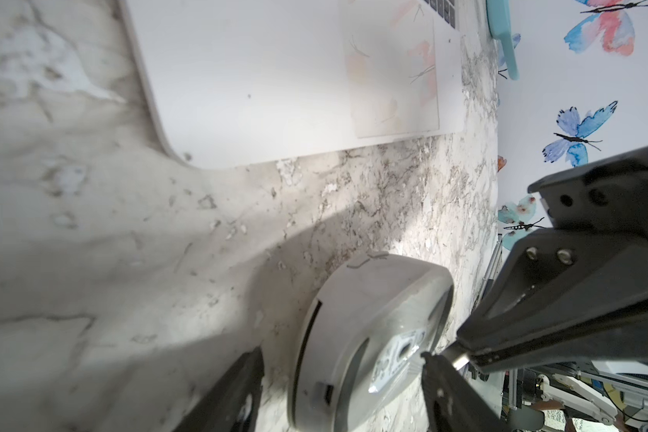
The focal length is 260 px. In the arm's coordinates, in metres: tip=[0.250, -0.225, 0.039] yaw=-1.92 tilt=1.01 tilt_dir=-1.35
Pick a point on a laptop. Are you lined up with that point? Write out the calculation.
Laptop: pixel (284, 70)
Spot straight below the gripper: (288, 344)
Offset right in the image: about -0.013 m
Offset up in the image: about 0.103 m
Image right, in the arm's axes = (cos(yaw), sin(yaw)) = (cos(-1.92), sin(-1.92)) = (-0.342, -0.940)
Image up, in the arm's axes = (-sin(yaw), cos(yaw)) = (0.940, -0.342)
Move = offset right * image right + offset up * image up = -0.013 * (-0.342, -0.940) + 0.103 * (0.940, -0.342) = (0.101, -0.023) m
New position = tip + move = (0.250, -0.225) + (0.101, -0.023) = (0.351, -0.248) m
Distance to move = sqrt(0.101^2 + (-0.023)^2) = 0.104 m
Lined up (within 0.02 m)? 0.104 >= 0.02, so no
